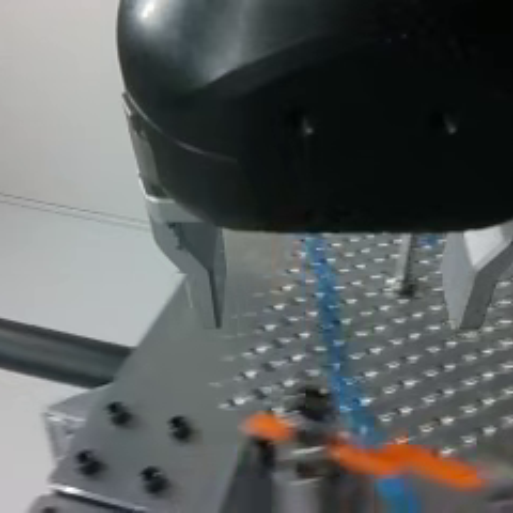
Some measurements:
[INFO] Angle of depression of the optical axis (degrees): 34
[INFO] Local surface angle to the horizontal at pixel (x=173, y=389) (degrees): 0
